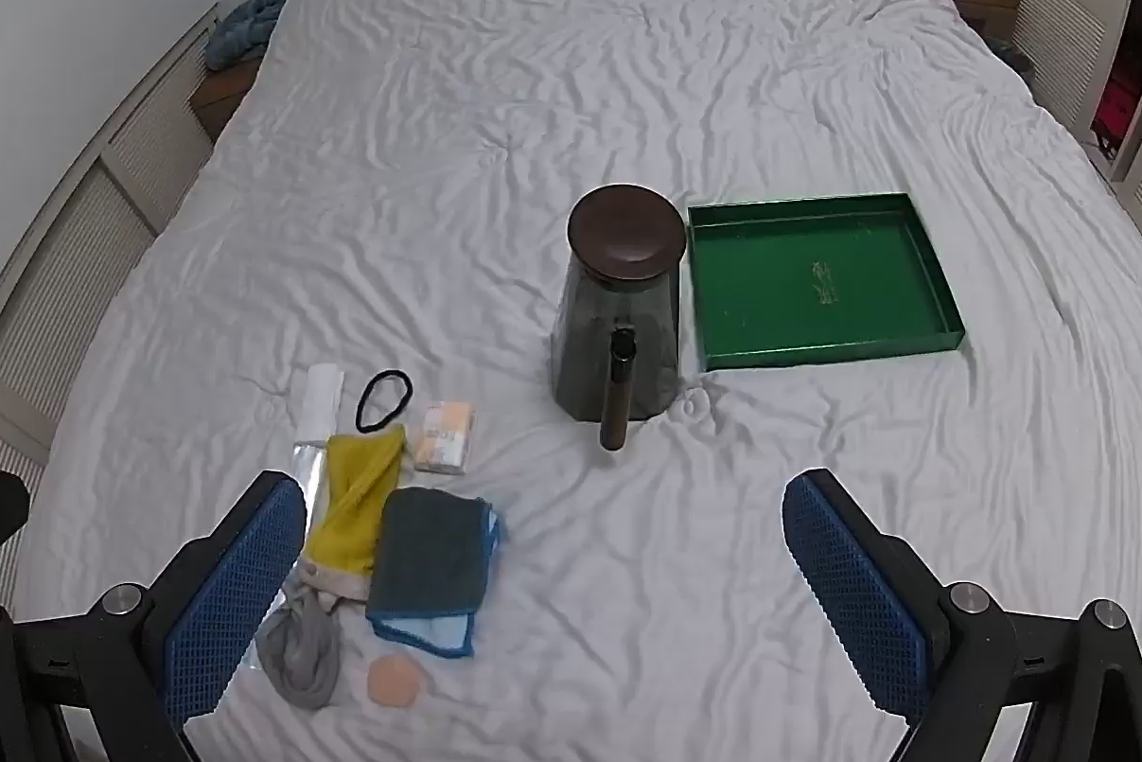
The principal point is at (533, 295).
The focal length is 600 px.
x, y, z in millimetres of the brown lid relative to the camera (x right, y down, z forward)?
(60, -48, 434)
